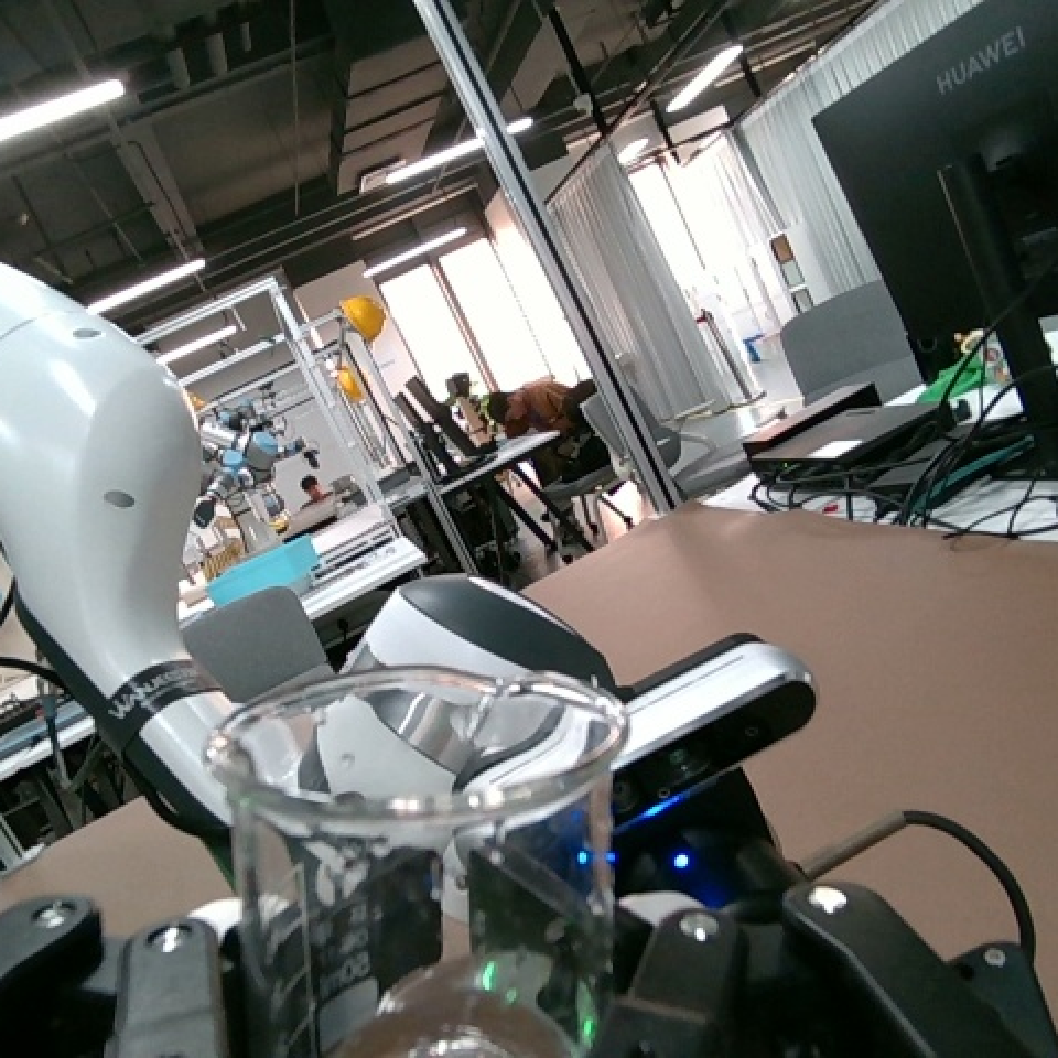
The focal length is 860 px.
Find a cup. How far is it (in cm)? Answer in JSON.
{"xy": [422, 810], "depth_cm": 9.2}
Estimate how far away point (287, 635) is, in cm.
222.5
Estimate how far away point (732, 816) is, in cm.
21.7
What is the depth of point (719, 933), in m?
0.111
